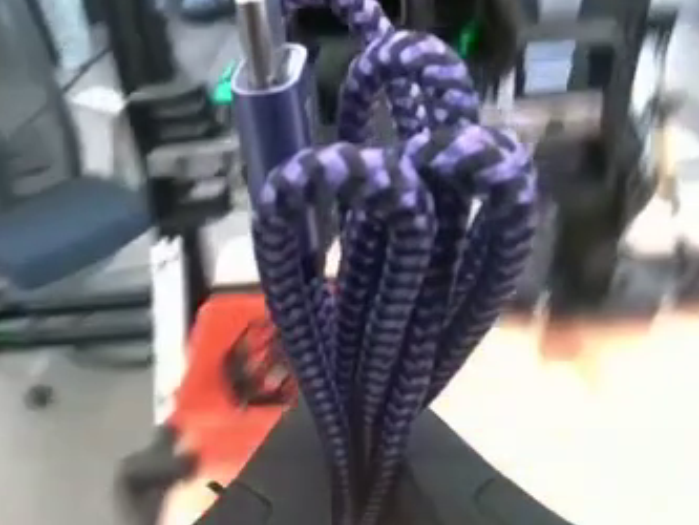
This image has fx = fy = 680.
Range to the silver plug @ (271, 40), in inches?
3 inches
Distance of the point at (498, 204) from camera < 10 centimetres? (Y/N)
Y
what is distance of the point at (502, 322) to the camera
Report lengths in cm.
64 centimetres
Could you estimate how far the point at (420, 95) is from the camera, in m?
0.08 metres
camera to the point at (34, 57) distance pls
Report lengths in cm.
201 centimetres
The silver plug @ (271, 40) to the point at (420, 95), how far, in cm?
2 centimetres
